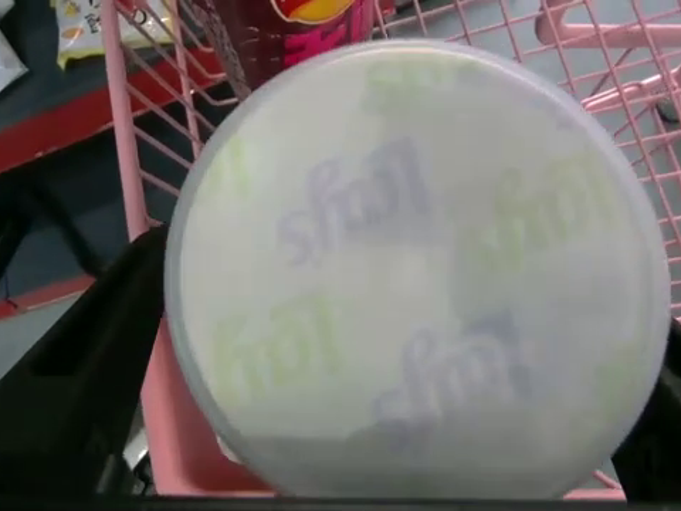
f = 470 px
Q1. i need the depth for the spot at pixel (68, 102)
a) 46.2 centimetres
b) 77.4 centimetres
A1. a

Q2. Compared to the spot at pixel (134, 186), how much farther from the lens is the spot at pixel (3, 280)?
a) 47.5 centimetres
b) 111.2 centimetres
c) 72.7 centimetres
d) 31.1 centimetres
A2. c

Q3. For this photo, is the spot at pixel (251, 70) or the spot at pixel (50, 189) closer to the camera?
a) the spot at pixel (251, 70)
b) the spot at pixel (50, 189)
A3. a

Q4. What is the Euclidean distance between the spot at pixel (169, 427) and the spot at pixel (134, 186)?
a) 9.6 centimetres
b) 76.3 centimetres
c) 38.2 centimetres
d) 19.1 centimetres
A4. a

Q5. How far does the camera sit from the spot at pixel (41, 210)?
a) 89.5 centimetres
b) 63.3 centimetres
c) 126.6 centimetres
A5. a

